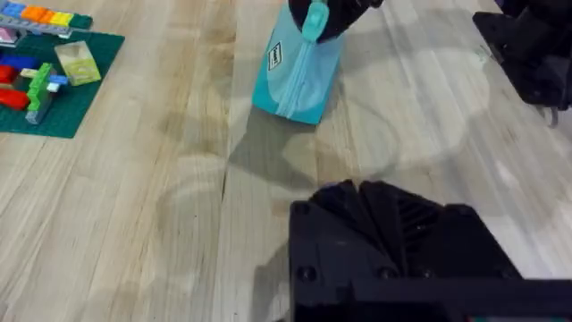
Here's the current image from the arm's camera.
Query: From this vantage point, how far off is the spot at pixel (69, 63)? (Unit: inches)
Result: 12.7
Query: Checking: how far is the spot at pixel (147, 155) from my camera right now? (Unit: inches)
Result: 12.3
Query: I want to know how far the spot at pixel (235, 224) is from the camera. (Unit: inches)
Result: 11.2
Query: Range to the spot at pixel (172, 219)? (Unit: inches)
Result: 11.0
Query: Which is nearer to the camera, would you say: the spot at pixel (211, 204) or the spot at pixel (386, 125)?
Result: spot at pixel (211, 204)
Query: distance from camera to the spot at pixel (88, 85)? (Unit: inches)
Result: 13.8
